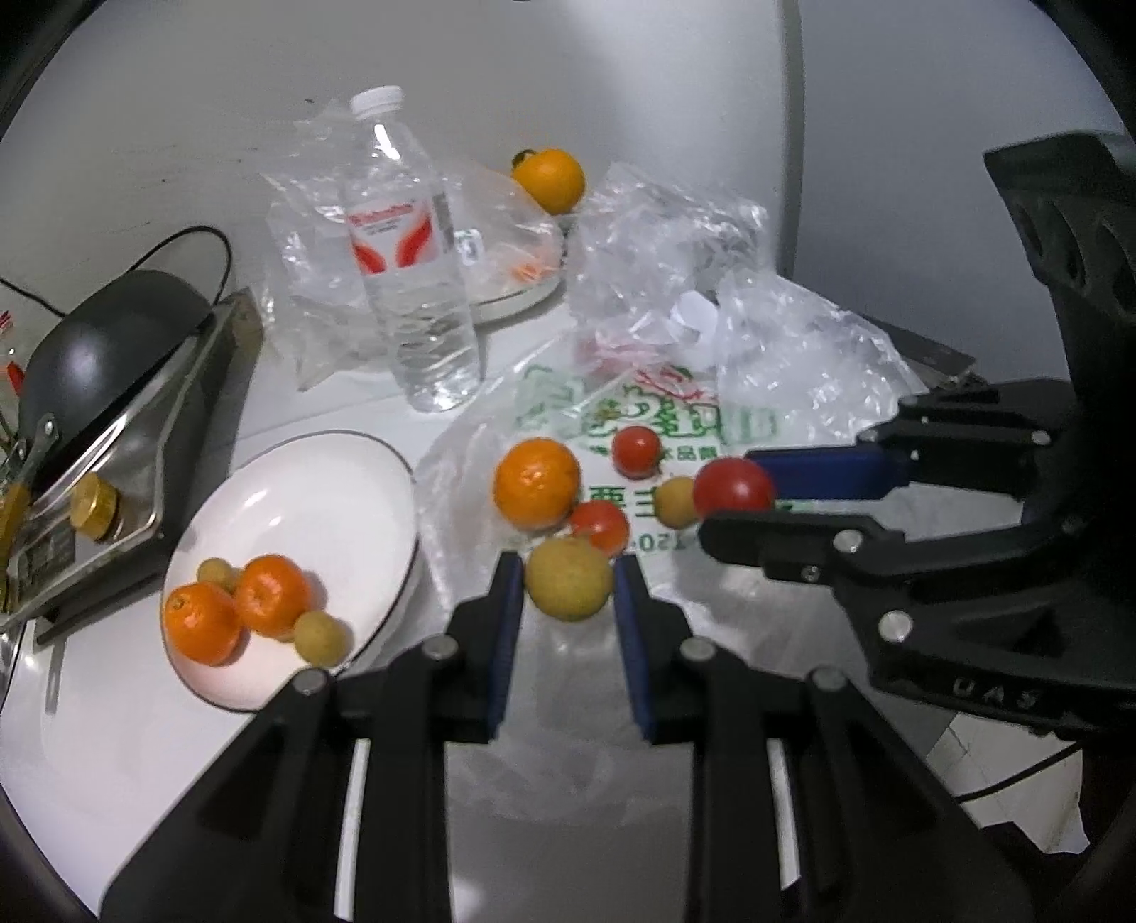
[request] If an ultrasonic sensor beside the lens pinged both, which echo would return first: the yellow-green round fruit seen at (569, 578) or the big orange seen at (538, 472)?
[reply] the yellow-green round fruit
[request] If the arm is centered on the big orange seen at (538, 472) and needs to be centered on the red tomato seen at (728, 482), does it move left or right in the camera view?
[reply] right
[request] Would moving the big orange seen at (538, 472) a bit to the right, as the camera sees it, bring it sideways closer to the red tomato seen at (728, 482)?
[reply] yes
